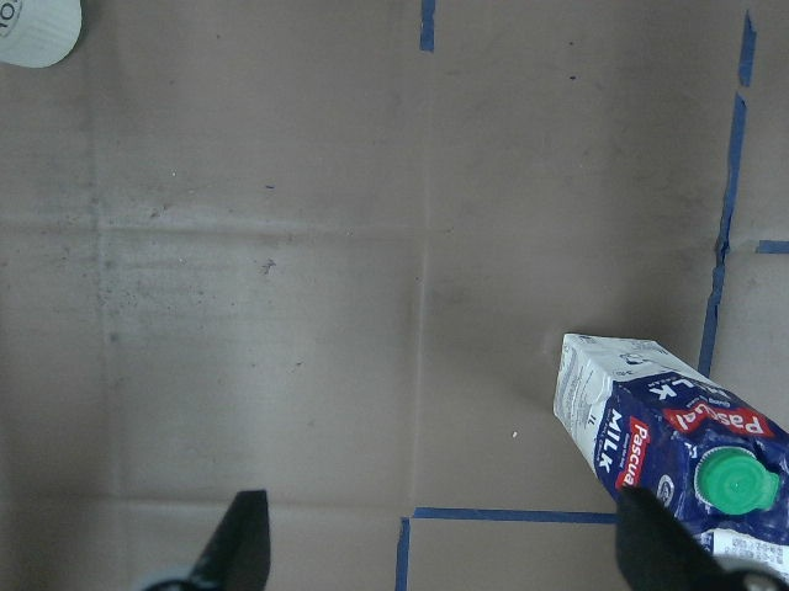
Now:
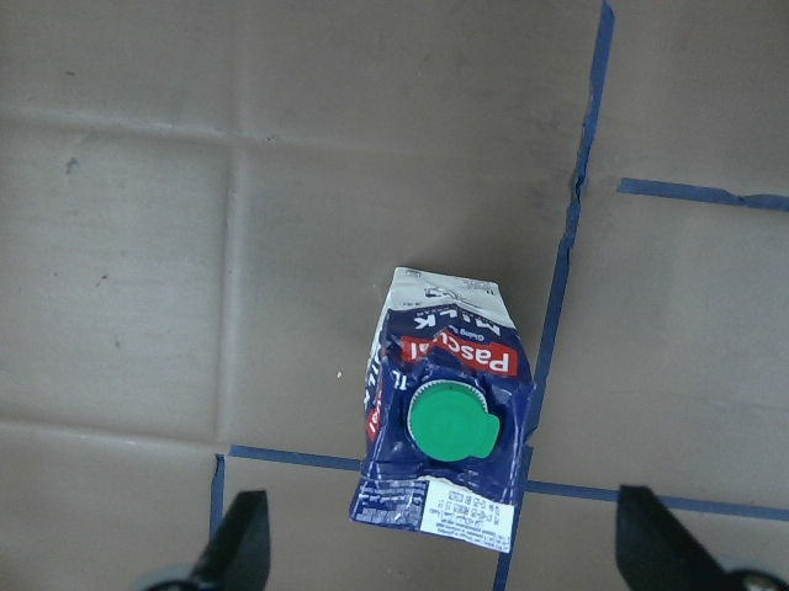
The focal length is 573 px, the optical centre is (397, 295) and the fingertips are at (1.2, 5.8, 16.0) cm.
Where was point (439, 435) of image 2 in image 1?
[731, 494]
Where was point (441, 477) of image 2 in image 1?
[728, 528]
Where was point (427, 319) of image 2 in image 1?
[663, 389]
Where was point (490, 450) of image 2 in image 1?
[773, 501]
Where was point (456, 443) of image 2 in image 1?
[747, 499]
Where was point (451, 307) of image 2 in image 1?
[676, 376]
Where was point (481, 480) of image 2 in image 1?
[761, 527]
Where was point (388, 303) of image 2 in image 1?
[601, 373]
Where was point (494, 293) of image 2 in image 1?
[666, 352]
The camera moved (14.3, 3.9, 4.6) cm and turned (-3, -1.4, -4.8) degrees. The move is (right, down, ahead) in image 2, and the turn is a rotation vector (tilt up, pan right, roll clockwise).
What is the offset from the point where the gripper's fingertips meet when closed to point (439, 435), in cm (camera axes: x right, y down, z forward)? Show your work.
In image 1: (731, 494)
Lens distortion: small
With the camera's turn undone = (731, 494) rotated by (3, 1.4, 4.8) degrees = (727, 491)
Disparity in x = 727 - 439 = 288 px
Pixels from centre = 727 - 397 = 330 px
Depth = (focal length * move right - pixels from centre * move ahead) / disparity = (573 * 14.3 - 330 * 4.6) / 288 = (8193.9 - 1518) / 288 = 6675.9 / 288 = 23.2 cm
Right of the camera = (x - centre x) * depth / focal length = (439 - 397) * 23.2 / 573 = 1.7 cm
Down from the camera = (y - centre y) * depth / focal length = (435 - 295) * 23.2 / 573 = 5.7 cm
Offset = (right, down, depth) - fingertips = (1.7, 5.7, 23.2) - (1.2, 5.8, 16.0) = (0.5, -0.1, 7.2) cm
Is that point where the fingertips would close? no
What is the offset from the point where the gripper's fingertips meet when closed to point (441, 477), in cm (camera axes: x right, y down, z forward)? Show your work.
In image 1: (728, 528)
Lens distortion: small
With the camera's turn undone = (728, 528) rotated by (3, 1.4, 4.8) degrees = (720, 524)
Disparity in x = 720 - 441 = 279 px
Pixels from centre = 720 - 397 = 323 px
Depth = (focal length * move right - pixels from centre * move ahead) / disparity = (573 * 14.3 - 323 * 4.6) / 279 = (8193.9 - 1485.8) / 279 = 6708.1 / 279 = 24.0 cm
Right of the camera = (x - centre x) * depth / focal length = (441 - 397) * 24.0 / 573 = 1.8 cm
Down from the camera = (y - centre y) * depth / focal length = (477 - 295) * 24.0 / 573 = 7.6 cm
Offset = (right, down, depth) - fingertips = (1.8, 7.6, 24.0) - (1.2, 5.8, 16.0) = (0.6, 1.8, 8.0) cm
Is that point where the fingertips would close? no
